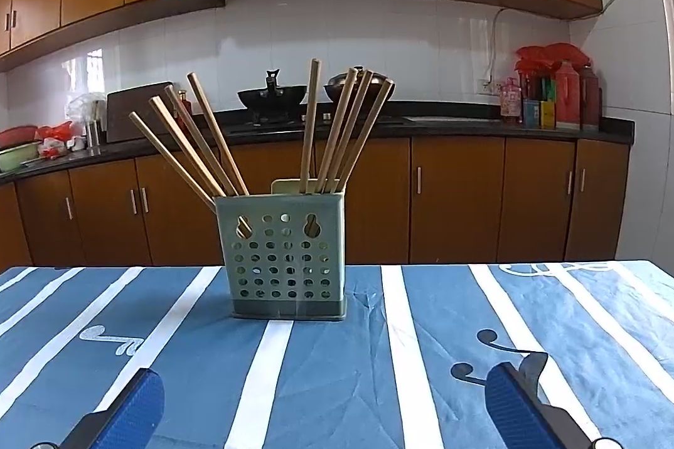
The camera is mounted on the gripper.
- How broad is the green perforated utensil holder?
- 12.7 centimeters
